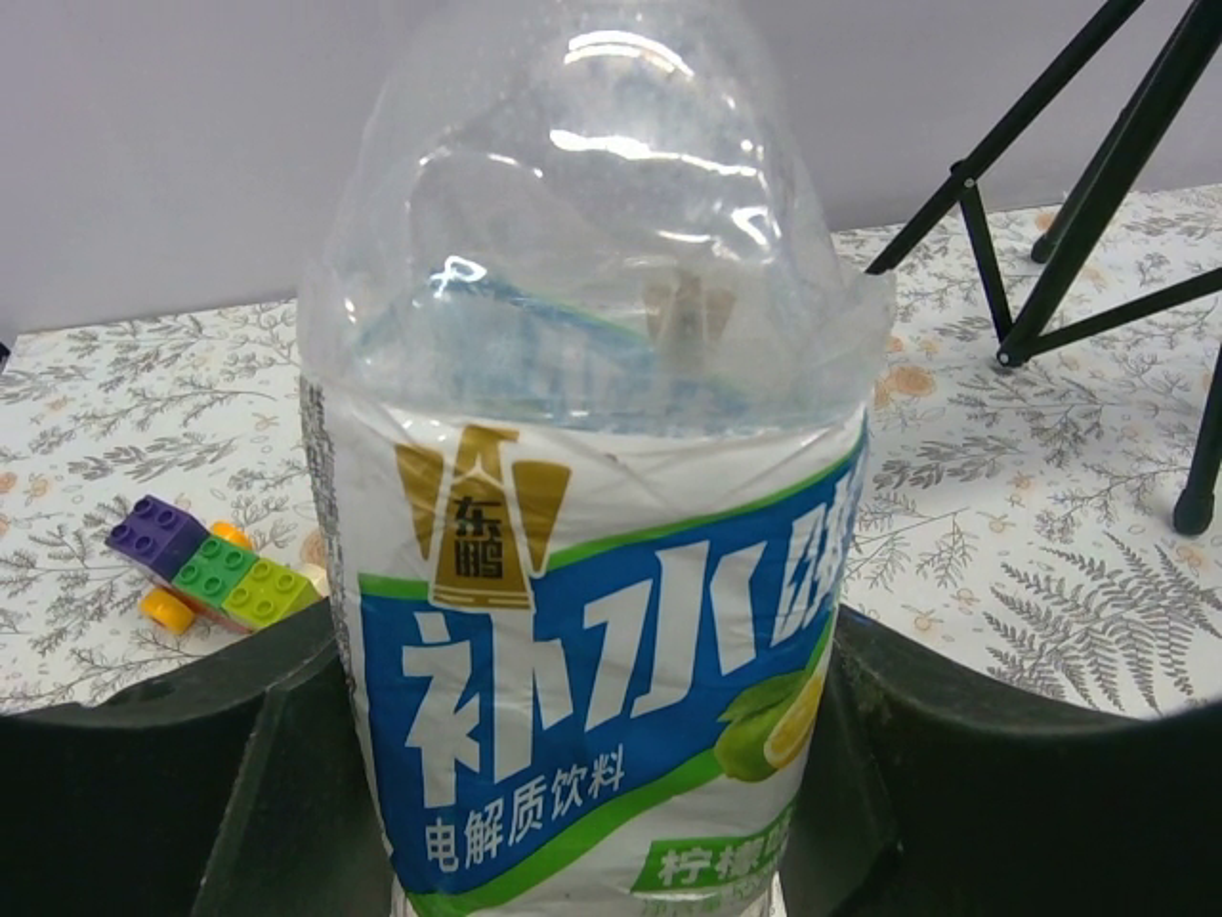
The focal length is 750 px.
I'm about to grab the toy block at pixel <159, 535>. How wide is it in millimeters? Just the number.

36

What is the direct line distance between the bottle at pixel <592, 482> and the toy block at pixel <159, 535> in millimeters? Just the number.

375

